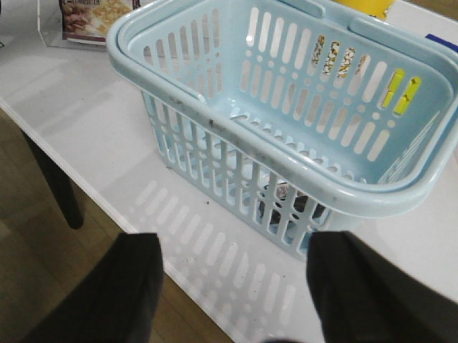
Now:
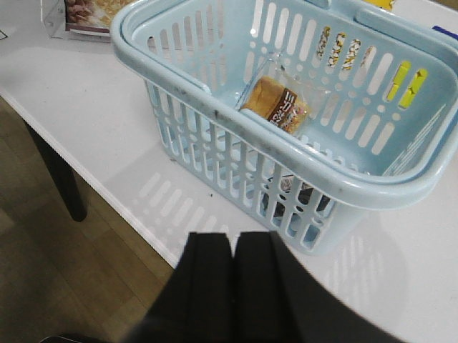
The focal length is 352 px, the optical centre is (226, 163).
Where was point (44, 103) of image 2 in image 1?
[41, 112]
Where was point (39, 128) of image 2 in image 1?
[35, 137]
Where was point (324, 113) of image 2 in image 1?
[320, 120]
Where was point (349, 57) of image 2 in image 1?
[344, 65]
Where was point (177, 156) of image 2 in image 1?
[173, 164]
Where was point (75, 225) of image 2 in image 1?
[72, 232]
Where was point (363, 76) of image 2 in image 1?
[357, 84]
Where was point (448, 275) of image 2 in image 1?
[444, 282]
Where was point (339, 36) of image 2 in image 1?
[334, 44]
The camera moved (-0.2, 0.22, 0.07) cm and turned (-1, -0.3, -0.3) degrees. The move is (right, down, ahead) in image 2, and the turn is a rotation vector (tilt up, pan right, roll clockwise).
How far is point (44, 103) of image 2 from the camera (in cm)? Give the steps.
Match in image 1: (41, 112)
Lens distortion: small
With the camera's turn undone = (41, 112) rotated by (1, 0.3, 0.3) degrees = (43, 105)
Disparity in y = 105 - 103 = 2 px, too small to triangulate
Depth by eye ~ 52.8 cm
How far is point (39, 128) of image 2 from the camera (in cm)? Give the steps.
Match in image 1: (35, 137)
Lens distortion: small
With the camera's turn undone = (35, 137) rotated by (1, 0.3, 0.3) degrees = (37, 130)
Disparity in x = 37 - 39 = -2 px, too small to triangulate
Depth by eye ~ 49.9 cm
